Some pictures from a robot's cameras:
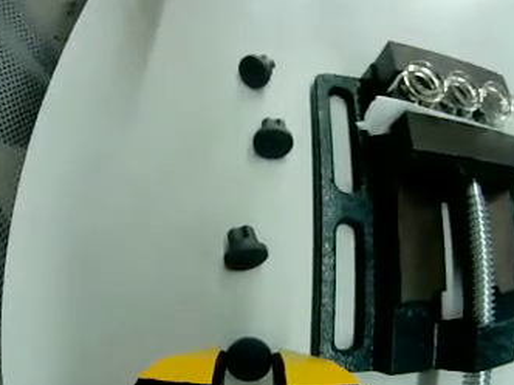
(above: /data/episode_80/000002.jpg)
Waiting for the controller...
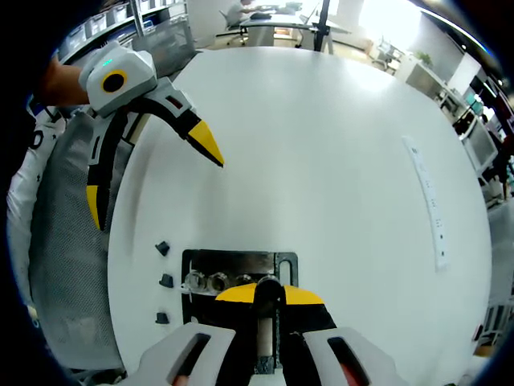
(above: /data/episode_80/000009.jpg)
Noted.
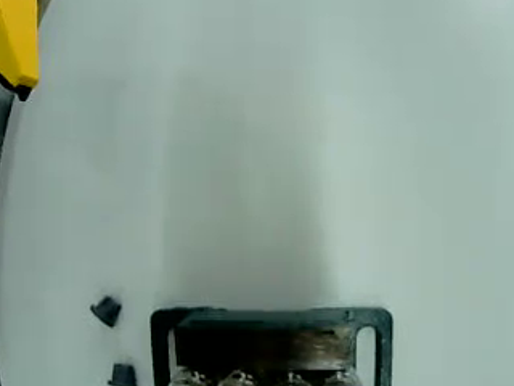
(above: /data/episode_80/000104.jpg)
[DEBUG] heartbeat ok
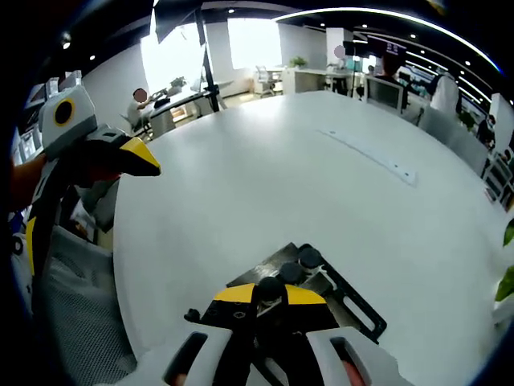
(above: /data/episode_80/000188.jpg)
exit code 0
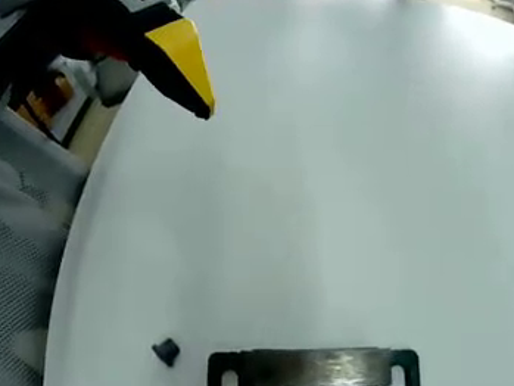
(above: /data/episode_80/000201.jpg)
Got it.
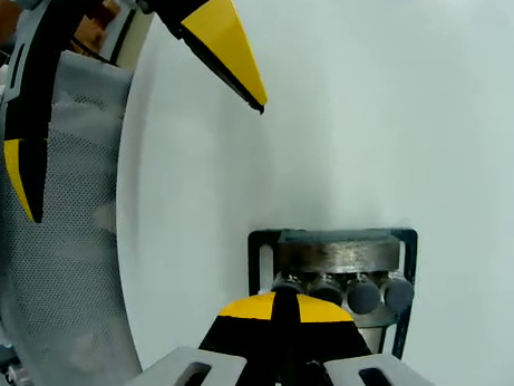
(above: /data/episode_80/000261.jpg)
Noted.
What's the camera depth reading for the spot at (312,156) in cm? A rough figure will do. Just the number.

19

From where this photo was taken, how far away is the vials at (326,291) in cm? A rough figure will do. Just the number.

12

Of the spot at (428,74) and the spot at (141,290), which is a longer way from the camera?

spot at (141,290)

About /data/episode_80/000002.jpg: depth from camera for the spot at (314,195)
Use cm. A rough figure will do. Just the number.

16

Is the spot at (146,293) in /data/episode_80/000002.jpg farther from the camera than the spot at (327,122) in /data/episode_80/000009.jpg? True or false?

false

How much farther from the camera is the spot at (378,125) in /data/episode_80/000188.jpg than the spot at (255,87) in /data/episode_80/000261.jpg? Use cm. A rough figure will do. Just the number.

41

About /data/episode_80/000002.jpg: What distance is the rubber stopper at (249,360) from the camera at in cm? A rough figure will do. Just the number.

12

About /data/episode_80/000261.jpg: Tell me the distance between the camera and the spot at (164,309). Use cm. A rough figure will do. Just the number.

21

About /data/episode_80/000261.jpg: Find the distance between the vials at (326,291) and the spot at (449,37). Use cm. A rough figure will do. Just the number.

29

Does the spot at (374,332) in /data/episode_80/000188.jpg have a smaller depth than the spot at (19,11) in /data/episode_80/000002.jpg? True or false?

true

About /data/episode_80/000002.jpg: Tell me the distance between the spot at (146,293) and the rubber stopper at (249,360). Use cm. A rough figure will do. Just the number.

5

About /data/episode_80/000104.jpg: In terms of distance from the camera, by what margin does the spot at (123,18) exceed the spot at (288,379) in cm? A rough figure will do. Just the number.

12

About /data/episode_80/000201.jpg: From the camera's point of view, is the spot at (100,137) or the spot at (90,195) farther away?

spot at (100,137)

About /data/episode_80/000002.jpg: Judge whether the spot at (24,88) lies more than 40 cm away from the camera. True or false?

false

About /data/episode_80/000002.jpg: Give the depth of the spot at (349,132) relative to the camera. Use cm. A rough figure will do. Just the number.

17

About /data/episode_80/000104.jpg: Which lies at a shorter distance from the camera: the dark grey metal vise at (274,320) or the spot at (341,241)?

dark grey metal vise at (274,320)

